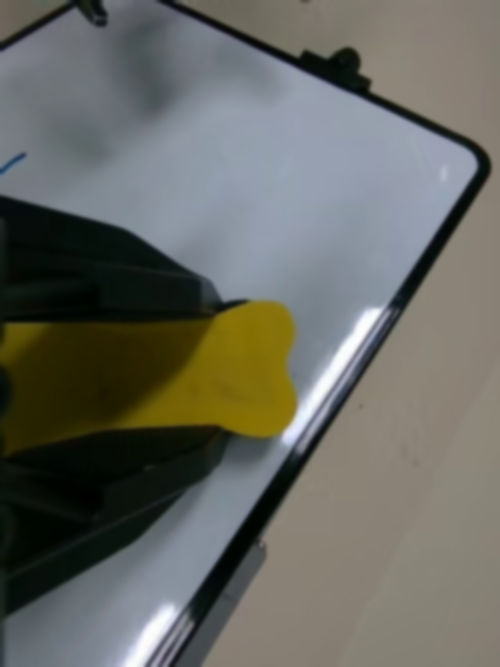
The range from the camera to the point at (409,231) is 12.1 cm.
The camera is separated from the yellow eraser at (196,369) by 9.3 cm.
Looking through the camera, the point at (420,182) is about 12.8 cm away.
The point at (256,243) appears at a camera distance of 12.3 cm.
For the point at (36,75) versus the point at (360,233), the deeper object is the point at (36,75).
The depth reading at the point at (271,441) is 10.0 cm.
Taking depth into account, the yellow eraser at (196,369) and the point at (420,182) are 9.2 cm apart.
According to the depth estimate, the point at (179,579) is 8.9 cm from the camera.
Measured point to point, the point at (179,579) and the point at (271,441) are 3.6 cm apart.
